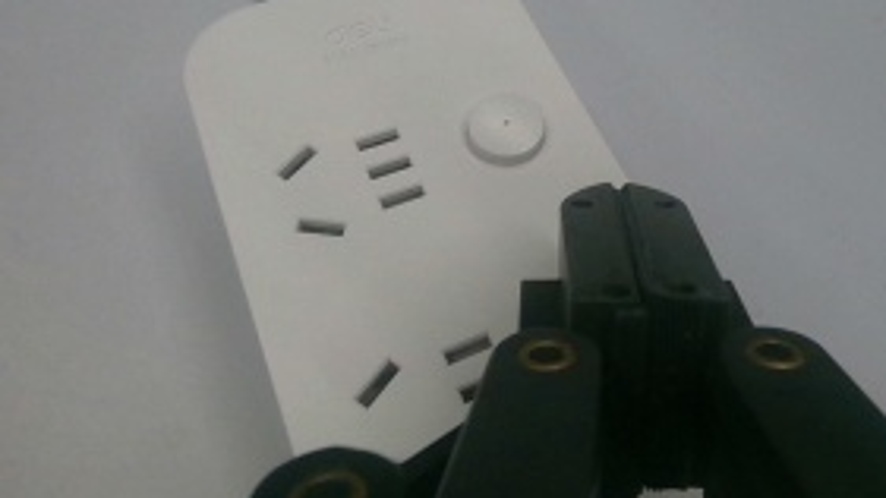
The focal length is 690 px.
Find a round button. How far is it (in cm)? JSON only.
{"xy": [506, 124], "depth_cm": 12.5}
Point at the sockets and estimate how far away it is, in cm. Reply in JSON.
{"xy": [348, 184], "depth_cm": 11.8}
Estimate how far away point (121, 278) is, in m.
0.14
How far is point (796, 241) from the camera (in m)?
0.16
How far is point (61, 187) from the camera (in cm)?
14.5
